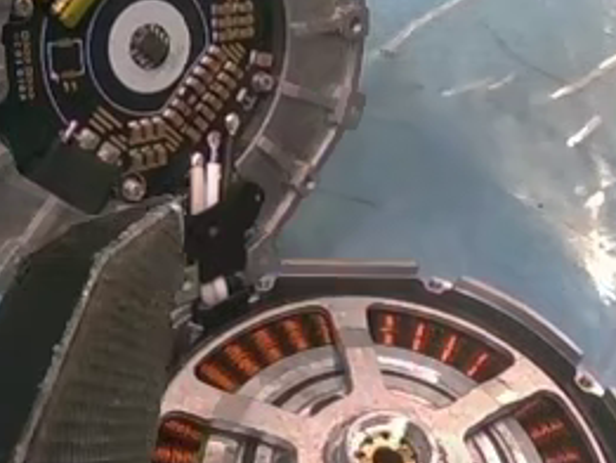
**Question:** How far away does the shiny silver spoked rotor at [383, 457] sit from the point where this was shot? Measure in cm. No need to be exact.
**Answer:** Around 16 cm.

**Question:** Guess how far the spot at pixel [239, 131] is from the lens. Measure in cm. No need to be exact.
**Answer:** Its depth is about 17 cm.

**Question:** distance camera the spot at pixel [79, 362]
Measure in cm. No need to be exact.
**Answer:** It's roughly 8 cm from the lens.

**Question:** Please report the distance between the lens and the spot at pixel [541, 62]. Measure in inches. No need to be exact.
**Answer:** That's 12 in.

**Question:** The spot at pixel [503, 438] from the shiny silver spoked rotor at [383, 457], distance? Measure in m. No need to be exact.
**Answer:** It comes to 0.02 m.

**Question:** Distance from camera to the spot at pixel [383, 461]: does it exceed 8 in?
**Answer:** no

